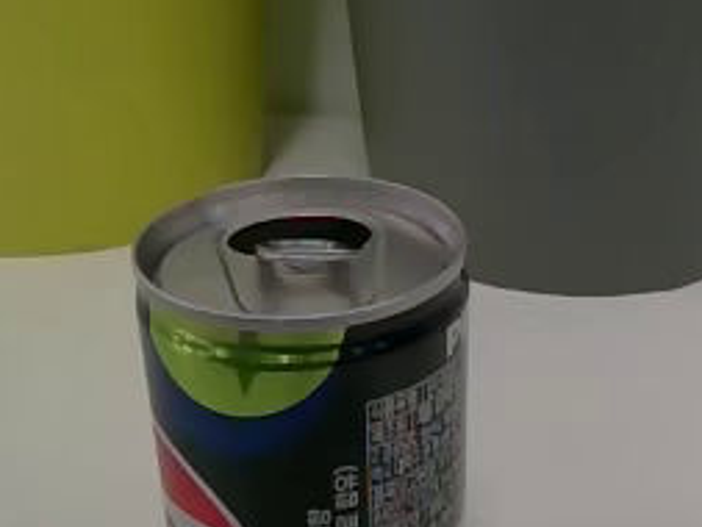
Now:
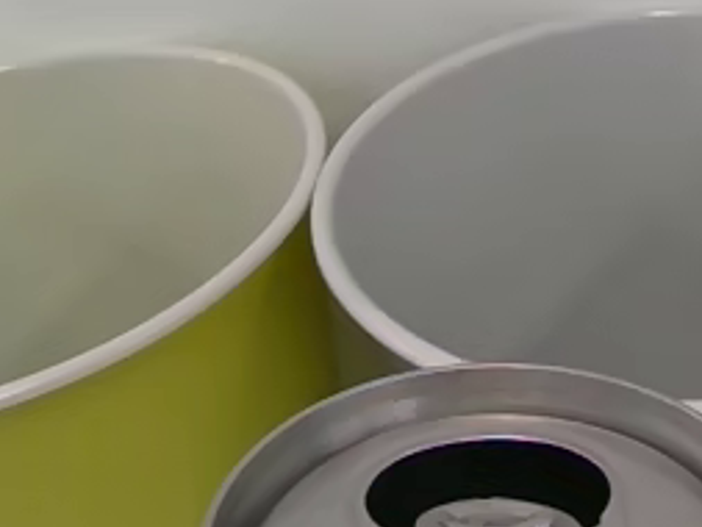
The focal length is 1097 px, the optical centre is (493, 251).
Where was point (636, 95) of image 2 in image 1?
out of view
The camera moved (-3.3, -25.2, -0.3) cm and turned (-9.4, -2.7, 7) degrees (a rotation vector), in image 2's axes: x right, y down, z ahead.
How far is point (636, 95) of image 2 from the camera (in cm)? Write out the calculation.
Same point in image 1: out of view, so can't triangulate
Depth ≈ 40.1 cm
